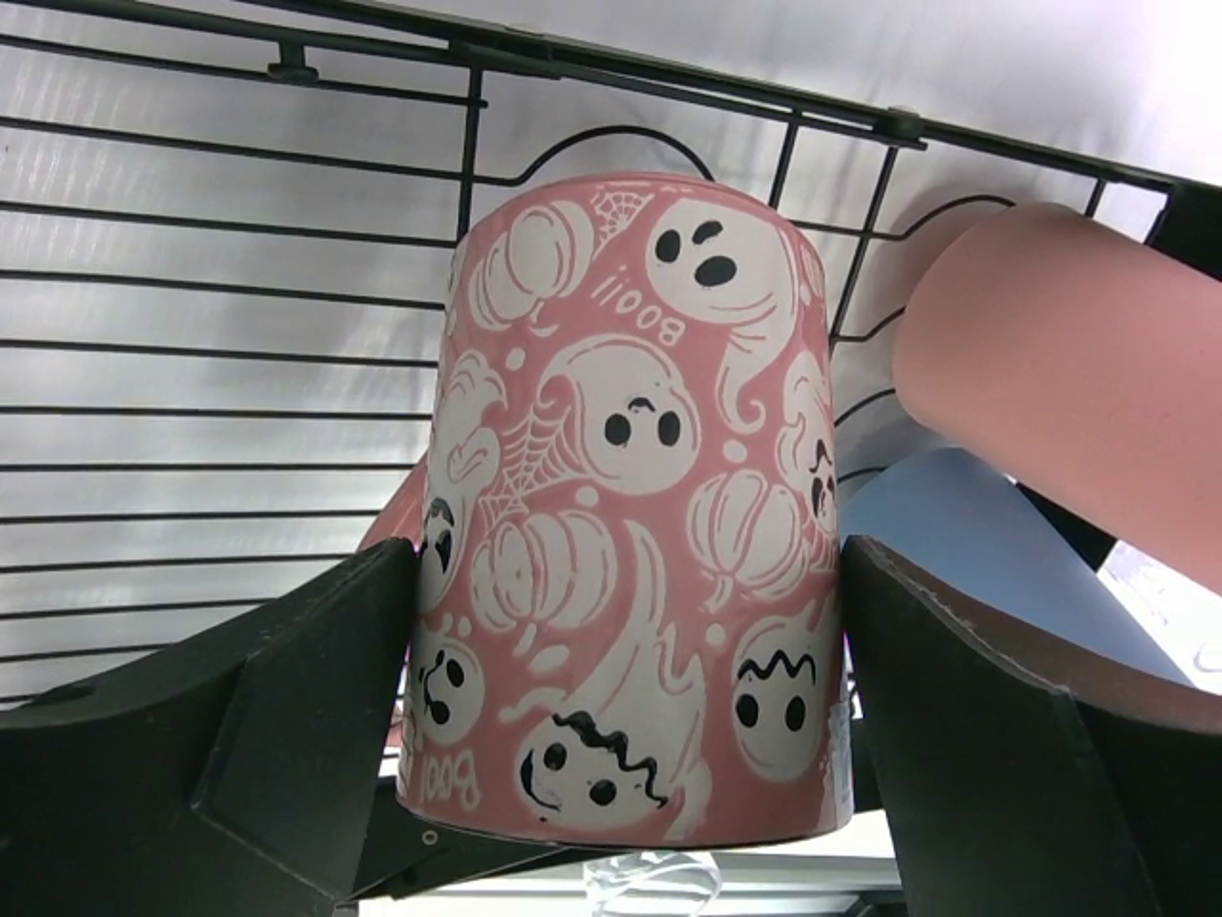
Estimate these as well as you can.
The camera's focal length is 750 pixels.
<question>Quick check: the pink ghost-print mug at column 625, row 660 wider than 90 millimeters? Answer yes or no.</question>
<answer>No.</answer>
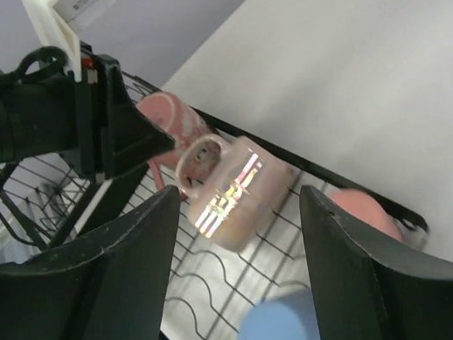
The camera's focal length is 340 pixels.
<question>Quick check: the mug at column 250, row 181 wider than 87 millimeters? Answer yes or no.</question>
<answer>Yes.</answer>
